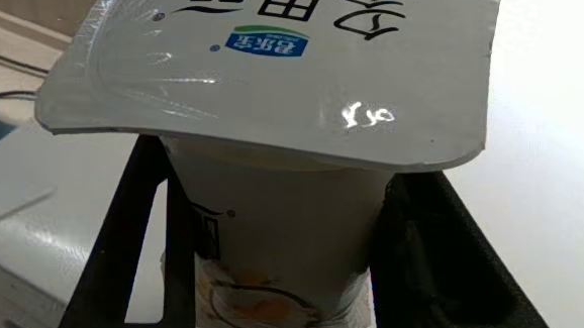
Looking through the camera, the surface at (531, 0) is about 31.6 cm away.
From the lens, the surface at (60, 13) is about 108.8 cm away.
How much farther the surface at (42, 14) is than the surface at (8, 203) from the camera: 90.7 cm.
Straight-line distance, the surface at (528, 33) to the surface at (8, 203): 22.3 cm.
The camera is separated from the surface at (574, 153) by 23.4 cm.
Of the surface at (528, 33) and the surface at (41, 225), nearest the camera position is the surface at (41, 225).
